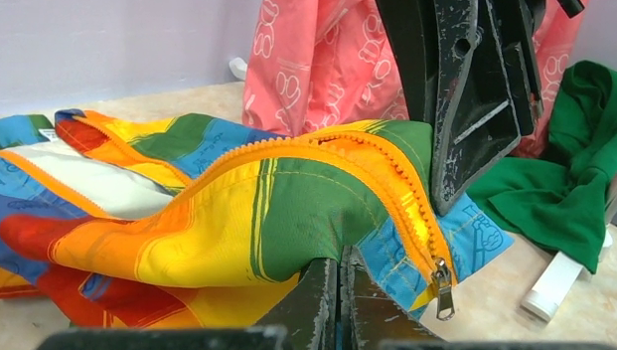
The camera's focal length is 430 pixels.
I need to know if pixel <295, 125> is closer than 100 centimeters to the camera. Write 1 for yes and 0 for no.
=> 1
Estimate the real-world distance between pixel <415, 304> and pixel <547, 271>. Give it in cm. Reply in plain English.
=> In the real scene, pixel <415, 304> and pixel <547, 271> are separated by 33.5 centimeters, point to point.
Check whether the distance from the camera to pixel <86, 92> is below 30 centimeters. Write 1 for yes and 0 for no.
=> 0
Would you say pixel <547, 271> is behind pixel <415, 304>, depth-wise, from the camera's view? Write 1 for yes and 0 for no.
=> 1
